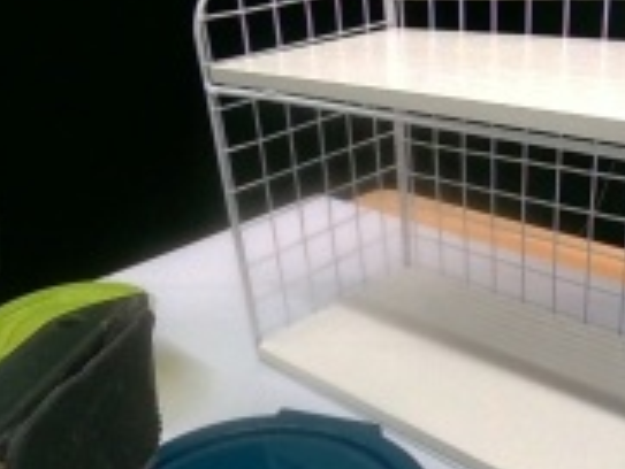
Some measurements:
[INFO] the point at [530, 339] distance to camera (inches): 18.6
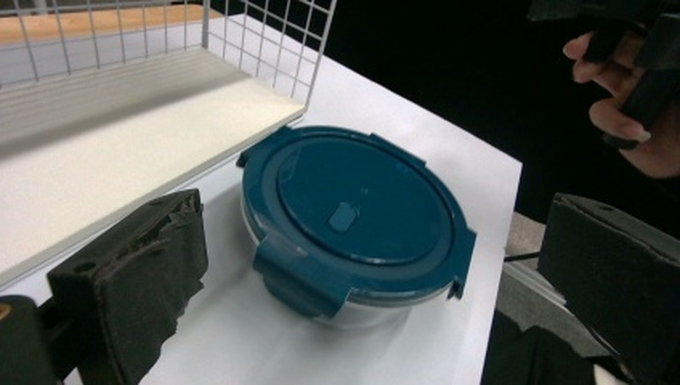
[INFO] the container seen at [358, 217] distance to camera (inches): 7.8
